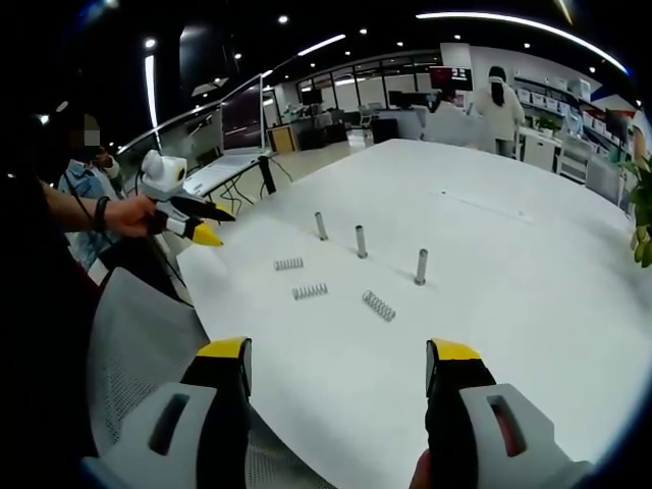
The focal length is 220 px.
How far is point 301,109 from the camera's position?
455.5 centimetres

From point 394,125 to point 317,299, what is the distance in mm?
4682

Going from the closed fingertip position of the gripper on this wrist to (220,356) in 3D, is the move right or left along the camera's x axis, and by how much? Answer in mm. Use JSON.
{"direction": "left", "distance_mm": 55}

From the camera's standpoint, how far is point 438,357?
0.266 feet

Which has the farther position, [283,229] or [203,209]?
[283,229]

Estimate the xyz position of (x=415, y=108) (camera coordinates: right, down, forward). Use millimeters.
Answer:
(899, -1572, 1917)

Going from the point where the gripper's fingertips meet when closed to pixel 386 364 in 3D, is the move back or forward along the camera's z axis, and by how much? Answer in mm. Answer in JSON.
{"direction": "forward", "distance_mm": 86}

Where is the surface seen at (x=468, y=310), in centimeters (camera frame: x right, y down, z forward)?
(17.6, 8.1, 23.8)

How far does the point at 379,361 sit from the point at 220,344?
0.607 feet

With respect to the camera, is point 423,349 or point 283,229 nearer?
point 423,349

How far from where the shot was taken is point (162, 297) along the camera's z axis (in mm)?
276

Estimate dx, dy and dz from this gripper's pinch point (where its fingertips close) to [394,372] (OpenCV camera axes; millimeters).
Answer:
(62, 73, 76)

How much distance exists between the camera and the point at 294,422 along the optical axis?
0.171 metres

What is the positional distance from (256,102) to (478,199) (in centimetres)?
64.8

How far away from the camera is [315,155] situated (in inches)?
166.47

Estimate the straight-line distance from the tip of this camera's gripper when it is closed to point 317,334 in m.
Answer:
0.145

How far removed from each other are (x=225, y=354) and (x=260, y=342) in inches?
8.00

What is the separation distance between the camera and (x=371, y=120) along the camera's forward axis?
4233 mm

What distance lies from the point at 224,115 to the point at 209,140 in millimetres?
5739

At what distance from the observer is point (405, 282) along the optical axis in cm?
29.9

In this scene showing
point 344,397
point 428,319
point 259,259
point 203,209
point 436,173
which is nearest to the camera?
point 344,397

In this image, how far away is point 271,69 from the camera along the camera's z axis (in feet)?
13.767

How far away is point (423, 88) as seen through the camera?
4187 mm

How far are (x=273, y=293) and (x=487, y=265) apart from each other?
351mm

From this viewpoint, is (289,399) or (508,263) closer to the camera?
(289,399)

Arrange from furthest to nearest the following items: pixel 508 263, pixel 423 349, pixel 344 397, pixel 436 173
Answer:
pixel 436 173 > pixel 508 263 > pixel 423 349 > pixel 344 397

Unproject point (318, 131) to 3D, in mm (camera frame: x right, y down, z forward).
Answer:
(-384, -2782, 4579)
